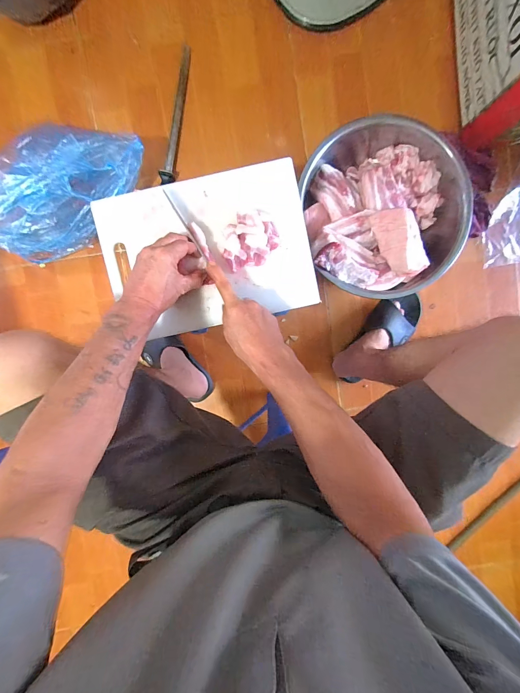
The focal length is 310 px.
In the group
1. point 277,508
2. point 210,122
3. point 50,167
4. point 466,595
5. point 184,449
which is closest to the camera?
point 466,595

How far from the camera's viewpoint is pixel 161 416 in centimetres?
43.0

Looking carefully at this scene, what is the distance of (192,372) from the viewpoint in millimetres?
727

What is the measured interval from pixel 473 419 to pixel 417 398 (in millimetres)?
65

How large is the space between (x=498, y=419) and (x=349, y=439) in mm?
161

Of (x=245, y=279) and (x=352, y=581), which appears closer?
(x=352, y=581)

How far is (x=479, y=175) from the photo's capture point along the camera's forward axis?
2.445 feet

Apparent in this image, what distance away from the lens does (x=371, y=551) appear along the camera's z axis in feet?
0.915

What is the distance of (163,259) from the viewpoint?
427 mm

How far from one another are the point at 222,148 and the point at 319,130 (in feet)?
0.771

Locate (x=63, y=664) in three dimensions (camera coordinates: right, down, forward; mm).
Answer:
(-116, 187, 182)

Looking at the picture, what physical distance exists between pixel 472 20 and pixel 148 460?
1.040 metres

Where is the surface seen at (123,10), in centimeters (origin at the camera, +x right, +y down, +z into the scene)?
(-31.2, -77.0, 71.0)

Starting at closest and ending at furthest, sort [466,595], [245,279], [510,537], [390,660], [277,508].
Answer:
1. [390,660]
2. [466,595]
3. [277,508]
4. [245,279]
5. [510,537]

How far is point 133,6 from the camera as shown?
709 millimetres

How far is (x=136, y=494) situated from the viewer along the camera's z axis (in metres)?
0.375

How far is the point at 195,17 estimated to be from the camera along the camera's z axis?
0.711m

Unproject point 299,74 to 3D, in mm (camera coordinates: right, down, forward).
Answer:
(93, -637, 725)

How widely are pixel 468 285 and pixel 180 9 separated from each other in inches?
37.25

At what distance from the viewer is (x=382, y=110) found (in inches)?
29.47

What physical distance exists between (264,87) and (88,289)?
0.652 m

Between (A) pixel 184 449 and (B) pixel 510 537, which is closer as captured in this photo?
(A) pixel 184 449
